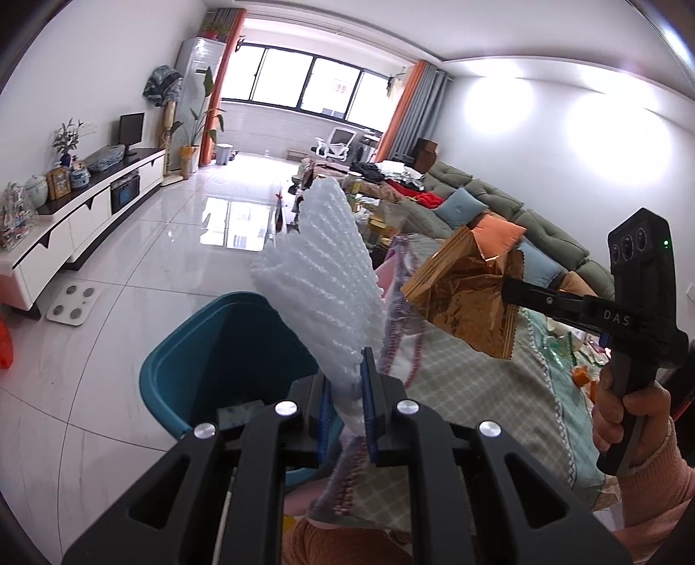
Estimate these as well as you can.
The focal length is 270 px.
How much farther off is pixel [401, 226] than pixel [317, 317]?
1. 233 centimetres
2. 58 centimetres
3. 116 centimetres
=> 3
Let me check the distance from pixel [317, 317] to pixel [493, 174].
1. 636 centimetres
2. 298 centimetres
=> 2
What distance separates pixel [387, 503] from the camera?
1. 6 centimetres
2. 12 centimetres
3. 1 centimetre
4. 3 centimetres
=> 2
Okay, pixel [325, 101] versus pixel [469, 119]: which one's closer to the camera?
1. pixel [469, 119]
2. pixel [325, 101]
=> 1
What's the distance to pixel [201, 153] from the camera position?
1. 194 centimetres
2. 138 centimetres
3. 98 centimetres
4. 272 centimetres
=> 4
